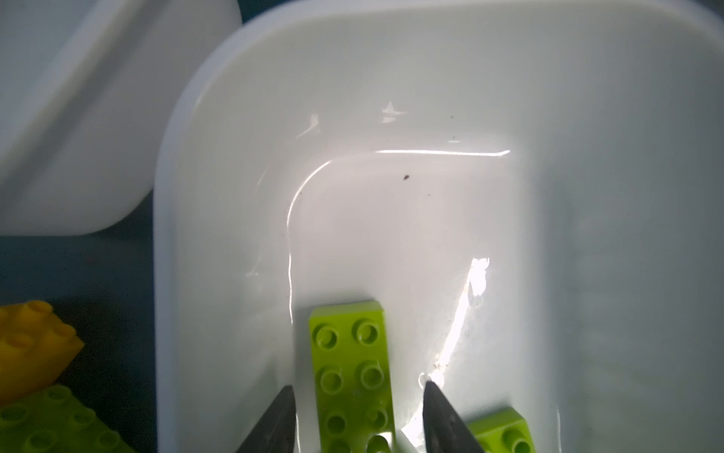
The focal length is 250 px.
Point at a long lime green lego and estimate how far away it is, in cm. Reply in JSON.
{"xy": [353, 364], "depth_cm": 10.4}
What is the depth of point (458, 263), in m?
0.123
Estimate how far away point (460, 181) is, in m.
0.123
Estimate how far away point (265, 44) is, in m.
0.063
